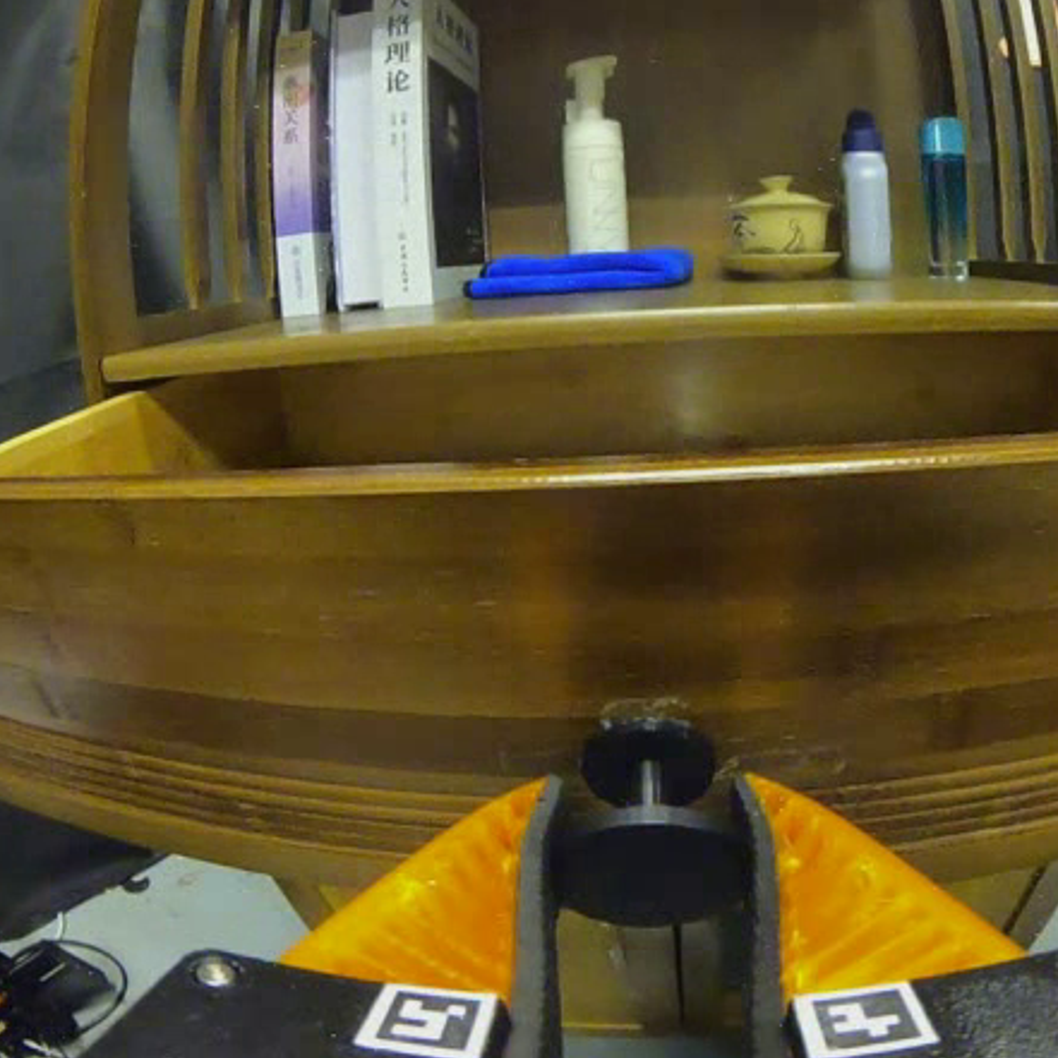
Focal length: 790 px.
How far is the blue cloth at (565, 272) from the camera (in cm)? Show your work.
Physical size ≈ 14.6 cm
Edges: (470, 279), (693, 265)
Size in pixels = √((693 − 470)² + (279 − 265)²) = 223 px
Distance from the camera = focal length × physical size / size in pixels = 790 × 14.6 / 223 = 51.7 cm
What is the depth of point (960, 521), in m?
0.135
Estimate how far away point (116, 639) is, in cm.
14.7
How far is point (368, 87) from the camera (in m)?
0.436
